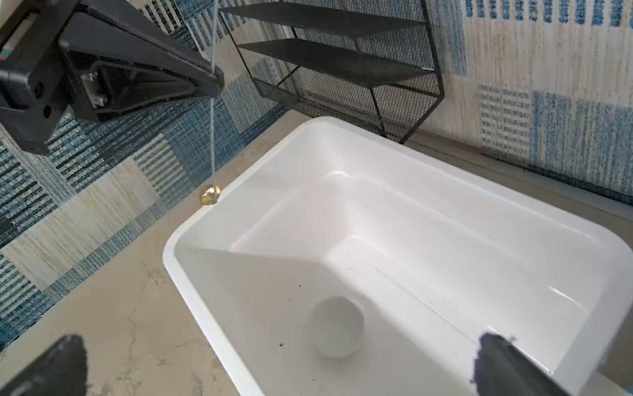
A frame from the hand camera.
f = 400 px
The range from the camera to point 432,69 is 53.9 centimeters.
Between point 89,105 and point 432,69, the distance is 44.9 centimeters.
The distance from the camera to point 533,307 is 37.3 centimeters.
